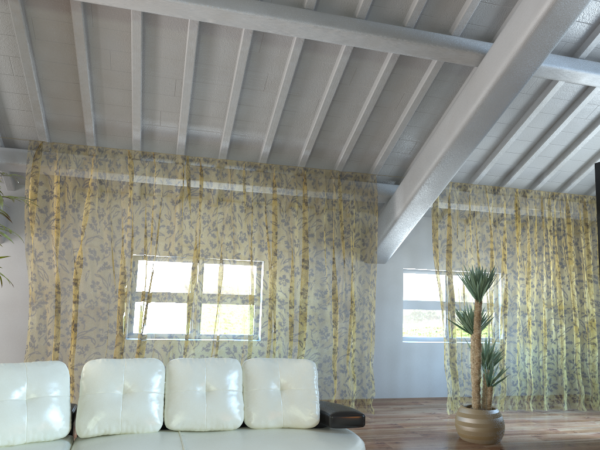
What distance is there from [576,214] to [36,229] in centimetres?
1248

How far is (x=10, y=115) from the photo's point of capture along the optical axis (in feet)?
15.6

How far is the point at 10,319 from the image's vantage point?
5.40m

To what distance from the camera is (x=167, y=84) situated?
4.61 metres

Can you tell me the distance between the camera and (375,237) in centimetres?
1138

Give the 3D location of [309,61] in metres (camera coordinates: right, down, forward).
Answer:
(0.08, -1.43, 4.54)

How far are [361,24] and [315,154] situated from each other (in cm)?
173

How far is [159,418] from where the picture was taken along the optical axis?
303cm

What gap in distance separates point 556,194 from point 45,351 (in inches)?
468

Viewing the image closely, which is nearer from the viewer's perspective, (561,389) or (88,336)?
(88,336)

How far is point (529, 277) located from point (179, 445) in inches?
632

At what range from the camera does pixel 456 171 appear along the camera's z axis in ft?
16.7

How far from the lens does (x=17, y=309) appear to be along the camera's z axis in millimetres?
5421

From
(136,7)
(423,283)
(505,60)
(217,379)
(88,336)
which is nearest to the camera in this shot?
(217,379)

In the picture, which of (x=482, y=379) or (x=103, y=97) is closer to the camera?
(x=103, y=97)

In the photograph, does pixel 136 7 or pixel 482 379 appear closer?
pixel 136 7

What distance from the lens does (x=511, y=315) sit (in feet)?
39.3

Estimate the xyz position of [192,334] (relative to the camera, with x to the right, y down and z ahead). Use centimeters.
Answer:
(-212, 215, 1024)

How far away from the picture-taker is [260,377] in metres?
3.31

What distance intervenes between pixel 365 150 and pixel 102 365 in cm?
355

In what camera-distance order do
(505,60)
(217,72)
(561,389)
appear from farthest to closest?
(561,389)
(217,72)
(505,60)

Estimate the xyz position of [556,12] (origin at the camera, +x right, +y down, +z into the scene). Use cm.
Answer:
(180, -149, 365)

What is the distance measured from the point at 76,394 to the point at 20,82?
733 cm
